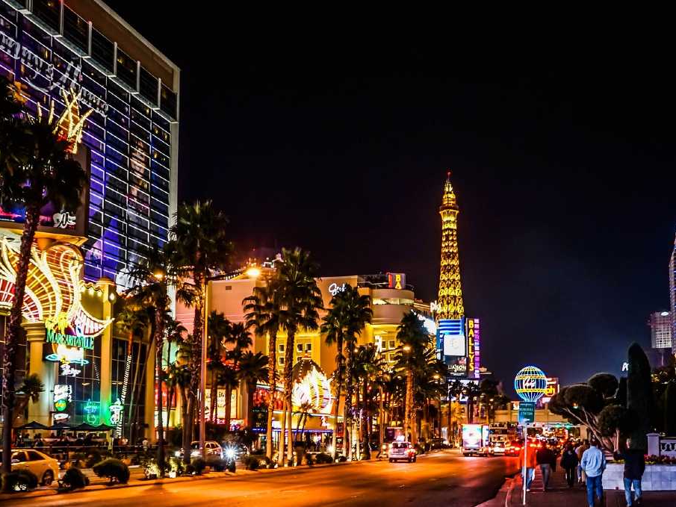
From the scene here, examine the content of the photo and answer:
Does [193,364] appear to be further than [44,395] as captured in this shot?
No

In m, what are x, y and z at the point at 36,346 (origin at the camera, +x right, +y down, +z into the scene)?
(-21.77, 6.76, 68.64)

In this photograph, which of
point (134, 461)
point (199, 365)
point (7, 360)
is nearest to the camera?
point (7, 360)

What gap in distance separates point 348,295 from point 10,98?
146 feet

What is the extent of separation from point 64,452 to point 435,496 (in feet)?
119

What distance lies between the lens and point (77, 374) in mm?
74052

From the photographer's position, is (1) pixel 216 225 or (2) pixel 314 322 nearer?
(1) pixel 216 225

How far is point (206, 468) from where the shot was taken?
162 feet

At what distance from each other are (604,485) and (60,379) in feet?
173

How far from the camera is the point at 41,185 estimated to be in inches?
1435

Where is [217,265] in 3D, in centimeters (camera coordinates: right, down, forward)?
(-655, 65, 5149)

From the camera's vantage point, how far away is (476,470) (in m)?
52.3

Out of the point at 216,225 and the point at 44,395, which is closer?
the point at 216,225

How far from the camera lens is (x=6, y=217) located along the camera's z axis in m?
61.8

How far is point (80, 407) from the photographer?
258ft

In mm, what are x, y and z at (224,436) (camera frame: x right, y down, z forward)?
(-9020, 14550, 75135)

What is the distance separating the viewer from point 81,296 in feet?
230

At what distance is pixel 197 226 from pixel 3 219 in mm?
18016

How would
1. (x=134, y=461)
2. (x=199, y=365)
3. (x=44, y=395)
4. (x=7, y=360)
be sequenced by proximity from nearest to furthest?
(x=7, y=360)
(x=199, y=365)
(x=134, y=461)
(x=44, y=395)

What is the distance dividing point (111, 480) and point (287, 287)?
26268mm

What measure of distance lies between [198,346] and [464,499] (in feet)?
76.7

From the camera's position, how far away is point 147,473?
43153 mm

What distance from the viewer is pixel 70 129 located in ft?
193
